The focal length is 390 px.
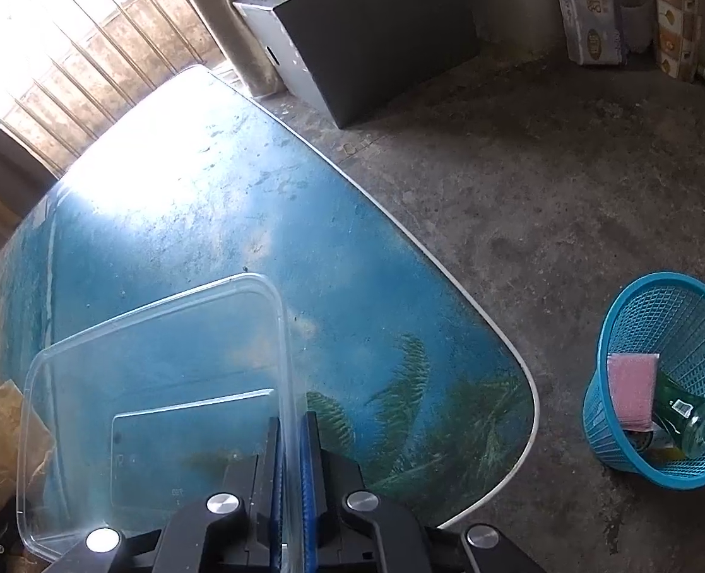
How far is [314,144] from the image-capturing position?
103.8cm

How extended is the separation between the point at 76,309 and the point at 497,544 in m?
0.317

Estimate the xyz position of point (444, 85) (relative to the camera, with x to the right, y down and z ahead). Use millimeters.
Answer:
(285, -583, 1002)

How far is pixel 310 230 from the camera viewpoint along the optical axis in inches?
8.27

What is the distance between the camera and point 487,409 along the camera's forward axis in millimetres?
138

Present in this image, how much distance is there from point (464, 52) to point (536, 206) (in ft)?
2.018

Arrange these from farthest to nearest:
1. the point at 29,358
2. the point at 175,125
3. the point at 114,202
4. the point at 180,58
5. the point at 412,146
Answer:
the point at 180,58
the point at 412,146
the point at 175,125
the point at 114,202
the point at 29,358

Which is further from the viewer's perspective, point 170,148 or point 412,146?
point 412,146

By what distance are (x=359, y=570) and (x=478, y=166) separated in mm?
868

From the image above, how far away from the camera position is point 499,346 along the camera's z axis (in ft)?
0.488

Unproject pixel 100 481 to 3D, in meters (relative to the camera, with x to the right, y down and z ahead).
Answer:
(-0.138, 0.107, 0.163)

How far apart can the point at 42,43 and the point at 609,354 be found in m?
2.413

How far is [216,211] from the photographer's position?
246 mm

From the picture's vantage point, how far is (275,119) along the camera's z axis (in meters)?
0.283

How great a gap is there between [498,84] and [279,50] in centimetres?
60.9

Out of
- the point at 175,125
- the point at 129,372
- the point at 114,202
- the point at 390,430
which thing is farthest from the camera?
the point at 175,125

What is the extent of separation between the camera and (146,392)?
0.579 feet

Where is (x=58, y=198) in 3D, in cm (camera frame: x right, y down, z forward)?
(-37.9, -13.2, 39.8)

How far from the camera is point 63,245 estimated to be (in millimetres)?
320

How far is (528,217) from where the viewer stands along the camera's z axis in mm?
717

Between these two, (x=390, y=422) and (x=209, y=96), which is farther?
(x=209, y=96)

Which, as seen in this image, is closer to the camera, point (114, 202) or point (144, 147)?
point (114, 202)

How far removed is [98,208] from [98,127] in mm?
2043
